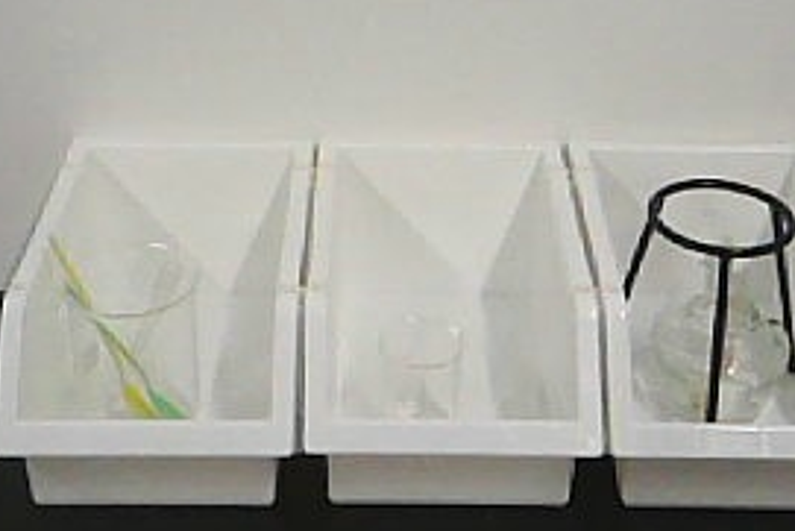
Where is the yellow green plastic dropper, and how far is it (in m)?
(142, 388), 0.842 m
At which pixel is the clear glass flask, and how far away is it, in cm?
(679, 303), 94.9 cm
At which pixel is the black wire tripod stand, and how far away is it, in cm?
(720, 218), 92.1 cm
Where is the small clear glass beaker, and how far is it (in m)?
(418, 353), 0.883 m
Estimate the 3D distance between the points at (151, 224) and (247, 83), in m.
0.113
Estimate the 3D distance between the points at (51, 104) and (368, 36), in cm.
20.4
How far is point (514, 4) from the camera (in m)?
0.883
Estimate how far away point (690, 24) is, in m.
0.885
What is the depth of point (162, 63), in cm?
90.2
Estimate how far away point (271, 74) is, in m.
0.904
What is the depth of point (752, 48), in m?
0.893
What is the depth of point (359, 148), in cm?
91.8
